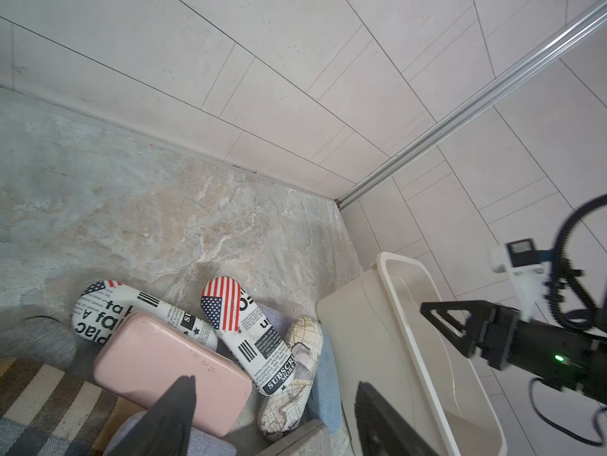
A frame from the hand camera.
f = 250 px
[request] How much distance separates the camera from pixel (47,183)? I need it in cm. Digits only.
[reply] 27.2
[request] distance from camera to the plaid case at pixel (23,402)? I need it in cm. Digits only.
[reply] 15.3
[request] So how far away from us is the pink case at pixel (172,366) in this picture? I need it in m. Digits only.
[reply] 0.241
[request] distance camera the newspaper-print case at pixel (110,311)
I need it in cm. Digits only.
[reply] 23.5
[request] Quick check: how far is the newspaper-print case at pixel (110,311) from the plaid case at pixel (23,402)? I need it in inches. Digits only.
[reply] 3.5
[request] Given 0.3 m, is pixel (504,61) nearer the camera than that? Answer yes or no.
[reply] No
